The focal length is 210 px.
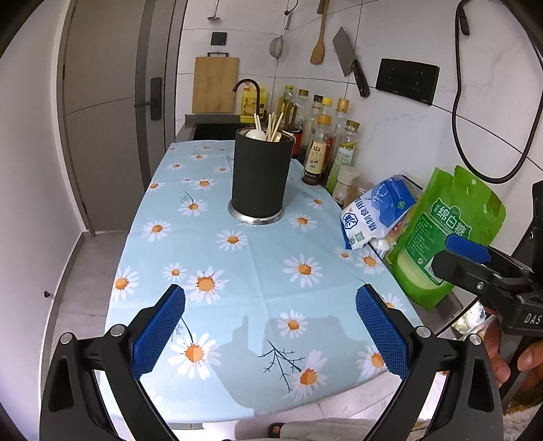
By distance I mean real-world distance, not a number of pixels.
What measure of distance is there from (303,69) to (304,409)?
106.5 centimetres

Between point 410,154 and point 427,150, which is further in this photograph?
point 410,154

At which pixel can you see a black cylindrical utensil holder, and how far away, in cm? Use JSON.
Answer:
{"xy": [261, 178], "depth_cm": 37.1}

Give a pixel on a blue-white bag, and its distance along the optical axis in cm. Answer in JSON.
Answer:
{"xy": [374, 210], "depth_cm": 39.8}

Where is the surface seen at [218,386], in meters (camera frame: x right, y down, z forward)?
(-0.058, 0.179, 0.175)

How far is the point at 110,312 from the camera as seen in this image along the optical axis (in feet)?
0.694

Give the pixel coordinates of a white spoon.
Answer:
(255, 134)

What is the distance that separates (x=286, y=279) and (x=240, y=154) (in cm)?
22.4

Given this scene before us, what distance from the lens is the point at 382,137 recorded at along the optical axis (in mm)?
431

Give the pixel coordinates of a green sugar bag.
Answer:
(444,235)

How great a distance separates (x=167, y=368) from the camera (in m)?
0.178

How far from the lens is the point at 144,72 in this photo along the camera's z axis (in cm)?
88.7

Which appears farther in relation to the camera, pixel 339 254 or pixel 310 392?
pixel 339 254

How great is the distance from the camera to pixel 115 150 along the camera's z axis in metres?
1.112

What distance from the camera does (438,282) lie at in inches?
10.36

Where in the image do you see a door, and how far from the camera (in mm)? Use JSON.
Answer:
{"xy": [109, 111], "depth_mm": 943}

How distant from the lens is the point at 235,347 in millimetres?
219

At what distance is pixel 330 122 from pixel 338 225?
284mm

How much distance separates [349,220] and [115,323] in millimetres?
450

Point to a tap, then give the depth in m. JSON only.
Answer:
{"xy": [258, 95], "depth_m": 1.036}

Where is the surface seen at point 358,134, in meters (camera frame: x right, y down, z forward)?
(0.234, -0.234, 0.511)

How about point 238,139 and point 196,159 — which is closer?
point 238,139

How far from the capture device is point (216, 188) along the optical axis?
510 millimetres
